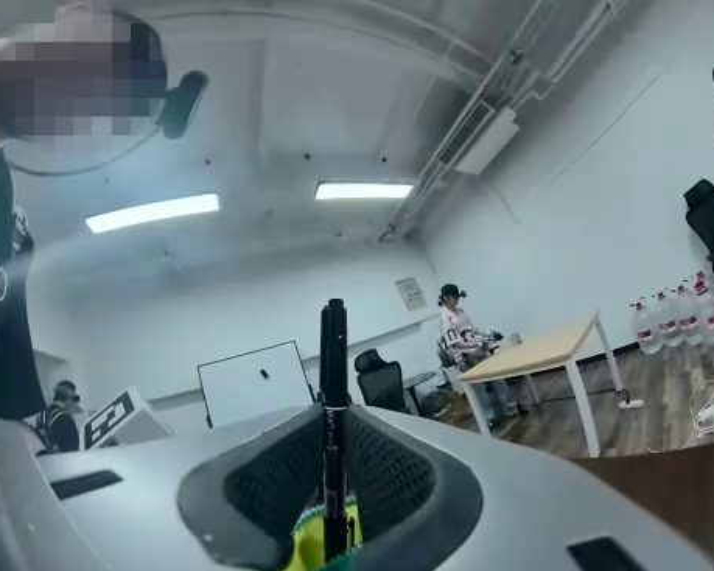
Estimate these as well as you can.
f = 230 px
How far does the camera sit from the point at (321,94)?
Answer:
Roughly 1.94 meters.
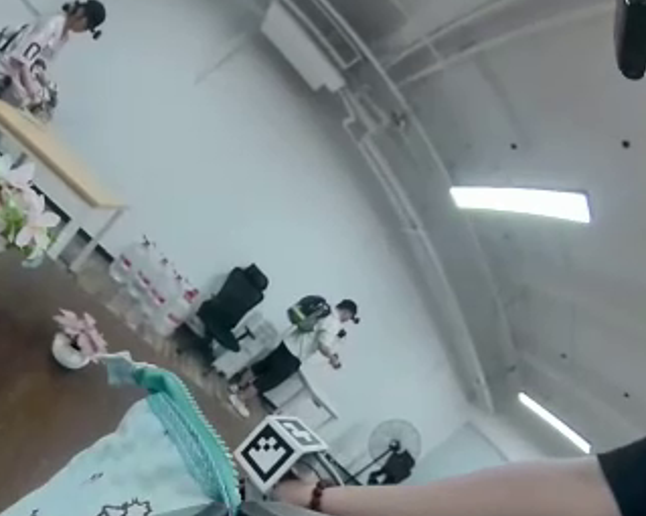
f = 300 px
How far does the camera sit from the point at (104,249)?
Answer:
Roughly 2.80 meters.
